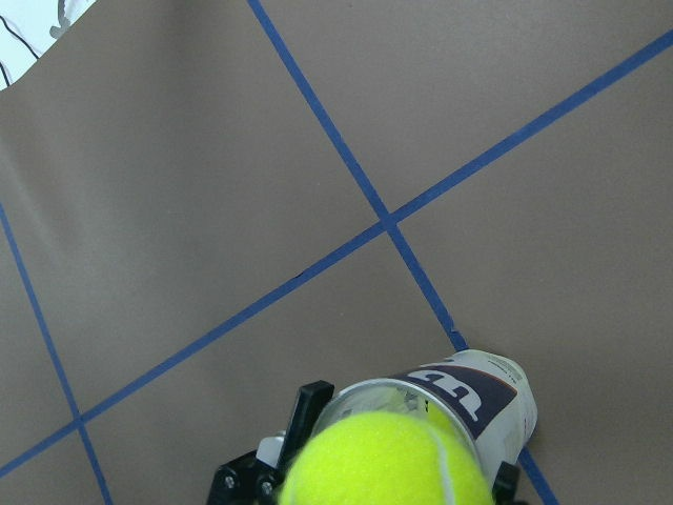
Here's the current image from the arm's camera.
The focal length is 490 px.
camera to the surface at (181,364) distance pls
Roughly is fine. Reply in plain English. It's roughly 48 cm from the lens.
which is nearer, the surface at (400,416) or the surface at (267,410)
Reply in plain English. The nearer one is the surface at (400,416).
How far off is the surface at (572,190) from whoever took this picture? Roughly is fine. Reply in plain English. 37 cm or so.
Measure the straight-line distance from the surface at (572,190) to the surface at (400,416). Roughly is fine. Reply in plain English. Around 27 cm.
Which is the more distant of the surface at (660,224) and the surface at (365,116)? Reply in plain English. The surface at (365,116) is more distant.
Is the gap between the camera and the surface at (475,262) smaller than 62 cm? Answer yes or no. Yes
